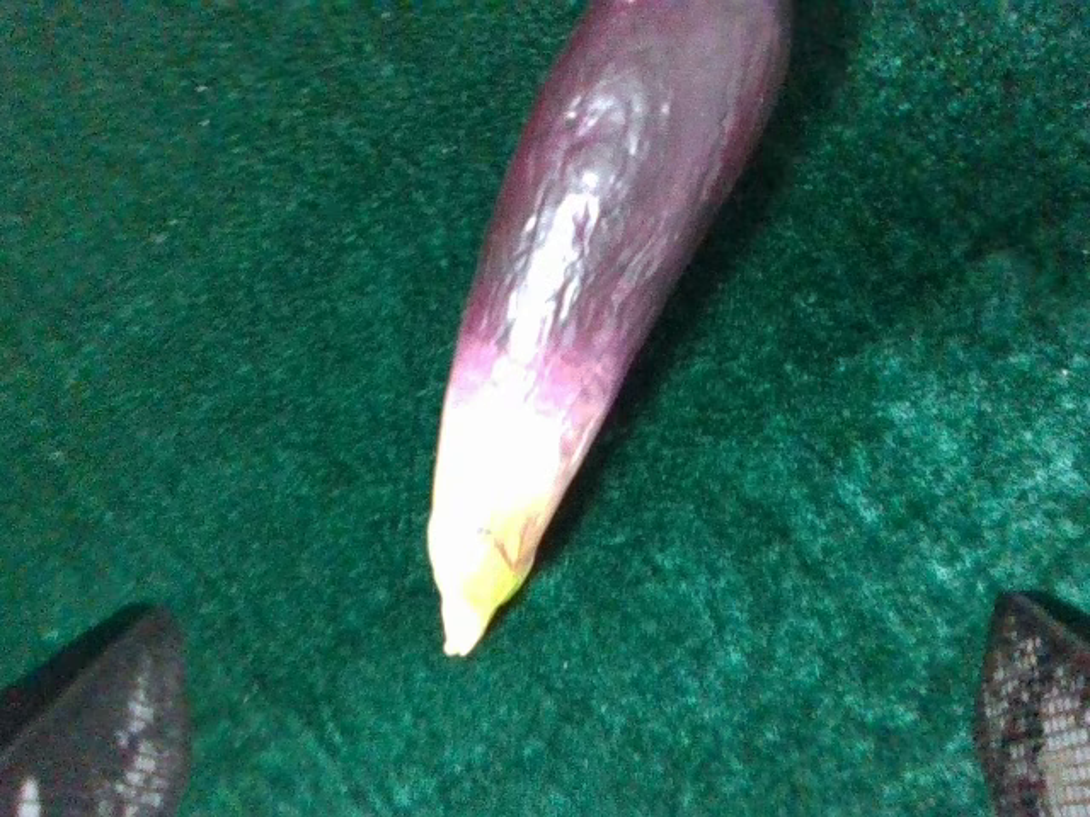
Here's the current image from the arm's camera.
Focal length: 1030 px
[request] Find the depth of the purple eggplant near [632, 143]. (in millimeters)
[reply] Approximately 203mm
